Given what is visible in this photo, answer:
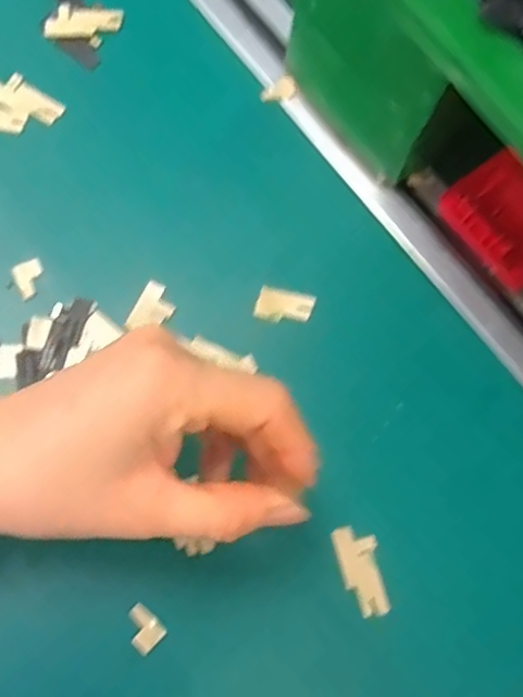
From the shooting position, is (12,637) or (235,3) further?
(235,3)

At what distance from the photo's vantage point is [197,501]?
223 millimetres

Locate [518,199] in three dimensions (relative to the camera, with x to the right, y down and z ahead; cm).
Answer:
(13.2, -7.6, 37.1)

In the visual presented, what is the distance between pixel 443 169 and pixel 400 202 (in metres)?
0.027

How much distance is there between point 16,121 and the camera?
36.4 centimetres

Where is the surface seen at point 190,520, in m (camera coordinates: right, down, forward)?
(-0.023, 0.056, 0.222)

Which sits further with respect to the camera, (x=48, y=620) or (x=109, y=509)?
(x=48, y=620)

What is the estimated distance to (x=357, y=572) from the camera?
0.316 m

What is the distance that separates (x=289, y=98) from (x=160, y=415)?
23.5 centimetres

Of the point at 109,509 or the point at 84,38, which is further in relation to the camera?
the point at 84,38

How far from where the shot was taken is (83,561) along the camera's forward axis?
14.13 inches

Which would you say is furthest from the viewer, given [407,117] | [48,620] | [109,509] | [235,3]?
[235,3]

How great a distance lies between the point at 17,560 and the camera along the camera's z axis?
349 millimetres

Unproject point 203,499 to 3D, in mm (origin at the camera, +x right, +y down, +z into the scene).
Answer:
(-19, 49, 224)

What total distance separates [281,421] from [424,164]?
201 millimetres

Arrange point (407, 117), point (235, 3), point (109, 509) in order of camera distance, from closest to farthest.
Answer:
point (109, 509) → point (407, 117) → point (235, 3)

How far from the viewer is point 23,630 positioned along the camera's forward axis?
0.353 meters

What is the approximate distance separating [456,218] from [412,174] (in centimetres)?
3.5

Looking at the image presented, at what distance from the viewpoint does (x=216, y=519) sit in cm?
22.3

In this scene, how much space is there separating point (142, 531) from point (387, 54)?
221 mm

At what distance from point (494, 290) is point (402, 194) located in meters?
0.069

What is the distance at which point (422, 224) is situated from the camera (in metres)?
0.373

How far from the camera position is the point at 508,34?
272 millimetres
